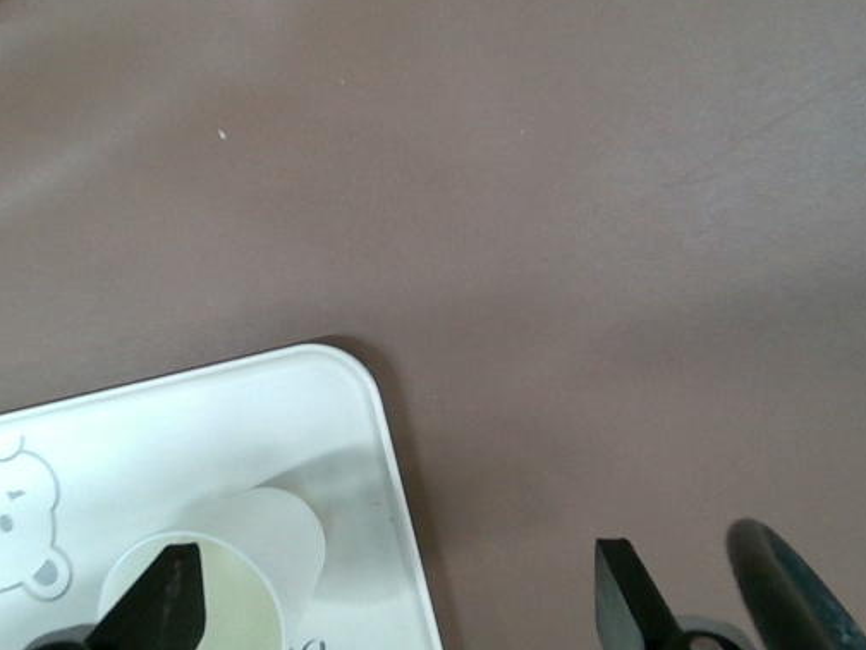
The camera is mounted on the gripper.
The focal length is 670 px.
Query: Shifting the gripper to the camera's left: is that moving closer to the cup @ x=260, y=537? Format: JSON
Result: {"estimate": "yes"}
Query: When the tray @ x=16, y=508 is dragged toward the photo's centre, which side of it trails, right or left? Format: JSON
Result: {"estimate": "left"}
